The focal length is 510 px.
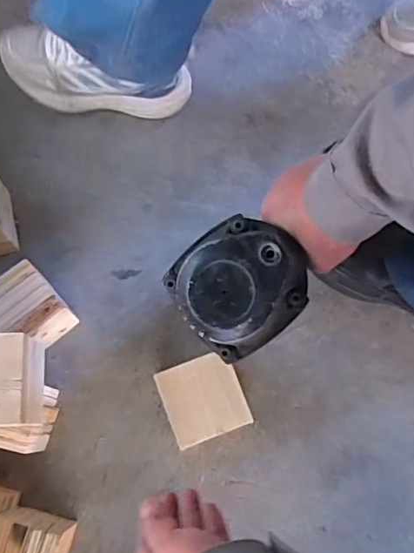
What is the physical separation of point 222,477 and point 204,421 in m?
0.113

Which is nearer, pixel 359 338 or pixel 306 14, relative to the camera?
pixel 359 338

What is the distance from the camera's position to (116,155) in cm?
76.9

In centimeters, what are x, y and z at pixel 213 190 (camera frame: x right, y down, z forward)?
(1.0, -12.2, 75.9)

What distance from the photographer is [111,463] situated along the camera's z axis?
65.0 cm

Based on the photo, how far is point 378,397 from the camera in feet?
2.164

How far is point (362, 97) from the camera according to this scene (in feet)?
2.674

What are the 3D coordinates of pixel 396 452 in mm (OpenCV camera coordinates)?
(247, 229, 647)

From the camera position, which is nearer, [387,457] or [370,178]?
[370,178]

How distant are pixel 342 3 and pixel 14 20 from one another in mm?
517

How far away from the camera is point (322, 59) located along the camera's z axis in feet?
2.736

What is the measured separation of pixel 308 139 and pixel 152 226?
0.279 meters

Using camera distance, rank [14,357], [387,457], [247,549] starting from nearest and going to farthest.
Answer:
[247,549], [14,357], [387,457]

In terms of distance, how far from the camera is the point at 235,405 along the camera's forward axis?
58.7cm

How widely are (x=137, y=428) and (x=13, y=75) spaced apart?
527mm

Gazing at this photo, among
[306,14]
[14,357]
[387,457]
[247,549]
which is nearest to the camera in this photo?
[247,549]

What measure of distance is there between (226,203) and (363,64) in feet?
1.040

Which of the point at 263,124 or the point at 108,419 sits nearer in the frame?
the point at 108,419

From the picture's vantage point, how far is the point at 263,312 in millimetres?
409

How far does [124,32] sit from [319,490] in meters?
0.582

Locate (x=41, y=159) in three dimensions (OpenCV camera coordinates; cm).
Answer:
(-24.0, -16.7, 77.0)

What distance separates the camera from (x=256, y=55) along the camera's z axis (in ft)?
2.774

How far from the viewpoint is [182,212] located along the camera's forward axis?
74.3 cm
